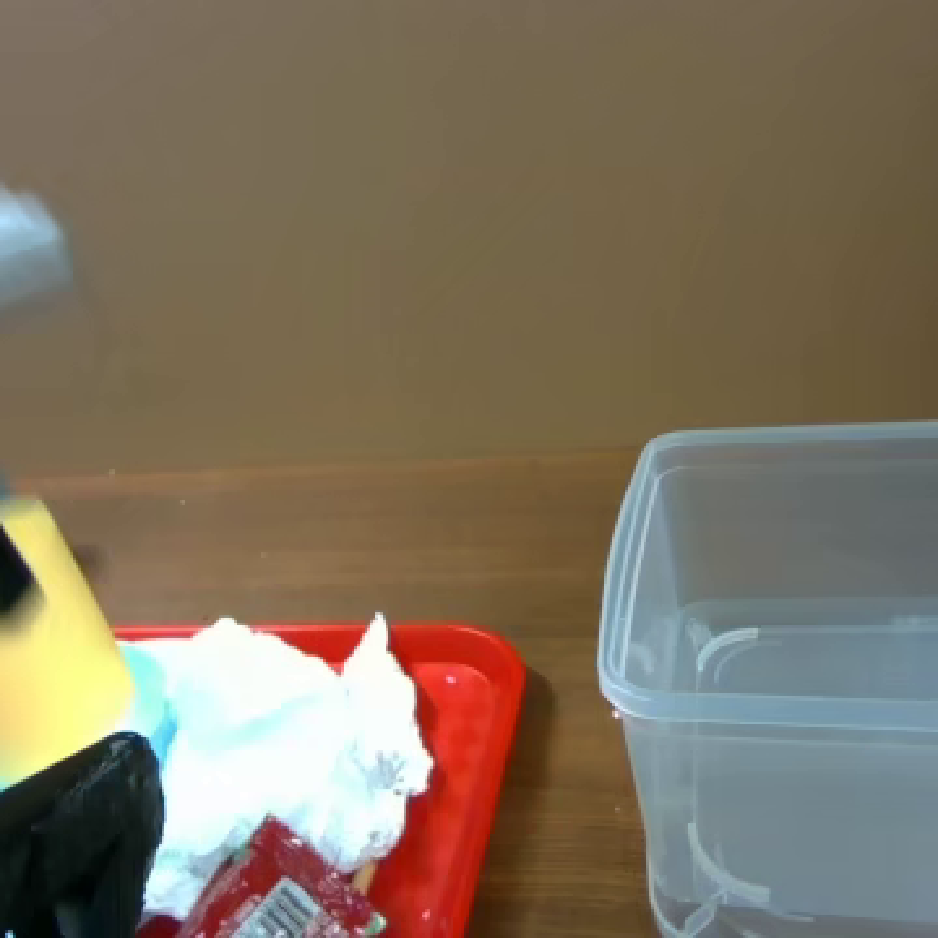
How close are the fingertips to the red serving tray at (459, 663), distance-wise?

326 mm

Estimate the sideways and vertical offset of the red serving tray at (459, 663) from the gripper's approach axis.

left: 53 mm and down: 187 mm

